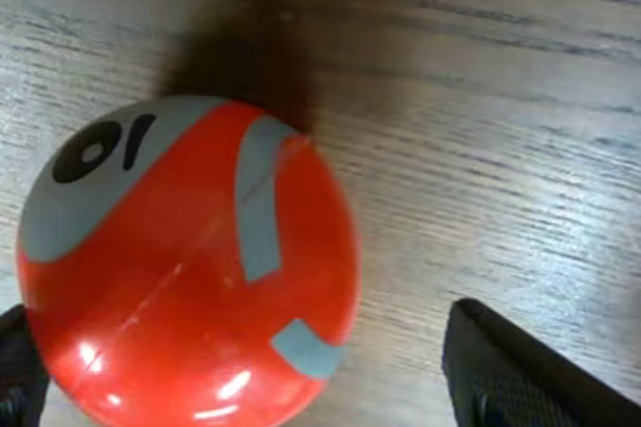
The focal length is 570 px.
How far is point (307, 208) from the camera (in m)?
0.091
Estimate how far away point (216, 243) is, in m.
0.083
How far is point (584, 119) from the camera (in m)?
0.103
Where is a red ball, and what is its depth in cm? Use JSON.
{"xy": [190, 255], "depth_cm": 8.2}
